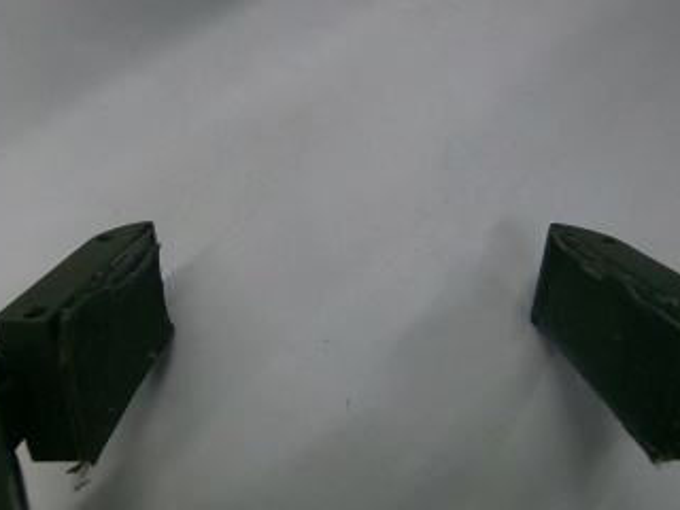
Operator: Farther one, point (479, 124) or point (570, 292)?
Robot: point (479, 124)
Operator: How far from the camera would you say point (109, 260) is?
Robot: ~2.8 inches
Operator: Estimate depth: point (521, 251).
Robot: ~4.3 inches
